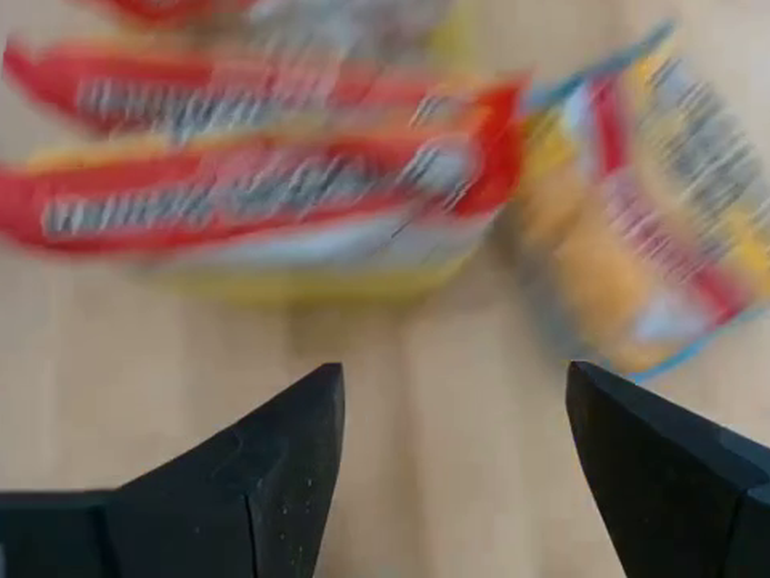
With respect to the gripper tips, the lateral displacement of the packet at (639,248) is 7.9 cm to the right.
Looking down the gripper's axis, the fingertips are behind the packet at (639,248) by 10.6 cm.
